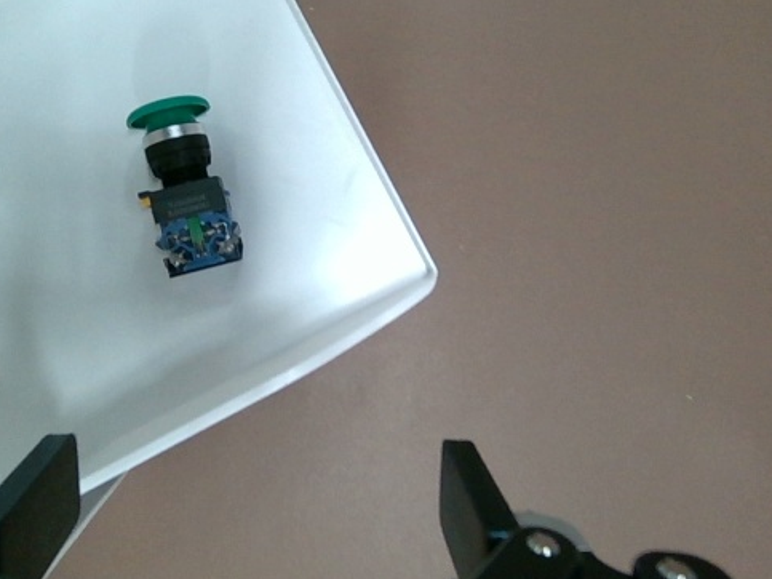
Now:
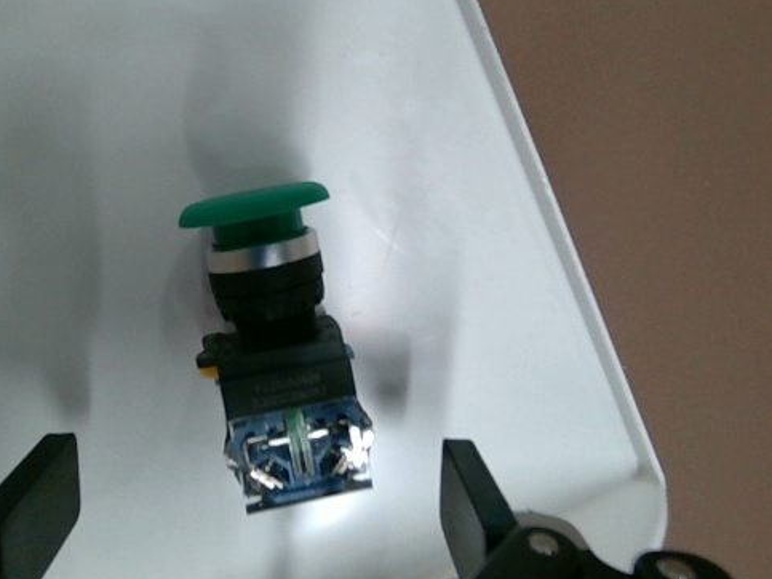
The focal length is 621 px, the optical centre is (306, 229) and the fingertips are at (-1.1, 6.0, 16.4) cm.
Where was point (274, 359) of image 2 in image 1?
[179, 189]
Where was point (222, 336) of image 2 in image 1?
[156, 190]
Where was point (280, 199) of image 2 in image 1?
[177, 100]
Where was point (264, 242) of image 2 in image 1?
[171, 124]
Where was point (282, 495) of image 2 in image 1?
[189, 266]
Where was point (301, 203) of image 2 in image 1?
[189, 103]
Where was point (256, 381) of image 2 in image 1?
[170, 201]
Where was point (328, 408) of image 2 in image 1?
[212, 215]
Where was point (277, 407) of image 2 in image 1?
[183, 215]
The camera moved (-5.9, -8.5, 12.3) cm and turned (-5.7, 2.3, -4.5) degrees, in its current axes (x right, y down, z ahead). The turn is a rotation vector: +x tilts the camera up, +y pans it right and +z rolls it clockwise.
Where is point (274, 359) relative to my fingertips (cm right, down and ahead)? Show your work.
Match in image 1: (179, 189)
Lens distortion: small
With the camera's turn undone = (179, 189) rotated by (5.7, -2.3, 4.5) degrees = (157, 115)
Disparity in y = 115 − 359 = -244 px
Pixels from centre = 115 − 229 = -114 px
Depth = (focal length × move down − pixels from centre × move ahead) ÷ disparity = (621 × (-8.5) − (-114) × 12.3) ÷ (-244) = (-5278.5 − (-1402.2)) ÷ (-244) = -3876.3 ÷ (-244) = 15.9 cm
Right of the camera = (x − centre x) × depth ÷ focal length = (274 − 306) × 15.9 ÷ 621 = -0.8 cm
Down from the camera = (y − centre y) × depth ÷ focal length = (359 − 229) × 15.9 ÷ 621 = 3.3 cm
From the fingertips = (right, down, depth) − fingertips = (-0.8, 3.3, 15.9) − (-1.1, 6.0, 16.4) = (0.3, -2.7, -0.5) cm
Between the fingers? no
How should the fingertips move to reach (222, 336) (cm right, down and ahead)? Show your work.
Match in image 1: (156, 190)
Lens distortion: small
With the camera's turn undone = (156, 190) rotated by (5.7, -2.3, 4.5) degrees = (133, 114)
Disparity in y = 114 − 336 = -222 px
Pixels from centre = 114 − 229 = -115 px
Depth = (focal length × move down − pixels from centre × move ahead) ÷ disparity = (621 × (-8.5) − (-115) × 12.3) ÷ (-222) = (-5278.5 − (-1414.5)) ÷ (-222) = -3864 ÷ (-222) = 17.4 cm
Right of the camera = (x − centre x) × depth ÷ focal length = (222 − 306) × 17.4 ÷ 621 = -2.4 cm
Down from the camera = (y − centre y) × depth ÷ focal length = (336 − 229) × 17.4 ÷ 621 = 3.0 cm
From the fingertips = (right, down, depth) − fingertips = (-2.4, 3.0, 17.4) − (-1.1, 6.0, 16.4) = (-1.3, -3.0, 1.0) cm
Between the fingers? no
